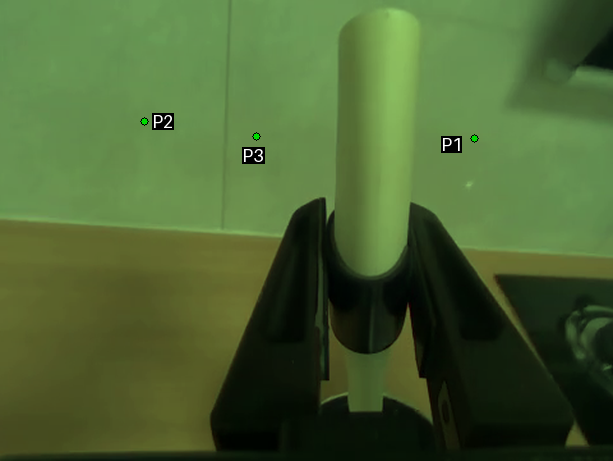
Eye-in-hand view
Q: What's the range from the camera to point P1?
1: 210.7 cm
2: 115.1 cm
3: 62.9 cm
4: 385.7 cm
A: 3
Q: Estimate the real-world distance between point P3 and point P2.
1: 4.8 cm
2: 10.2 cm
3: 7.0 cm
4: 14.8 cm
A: 4
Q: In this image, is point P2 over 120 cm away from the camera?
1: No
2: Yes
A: 1
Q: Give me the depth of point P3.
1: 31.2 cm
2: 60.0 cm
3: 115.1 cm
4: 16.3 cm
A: 2
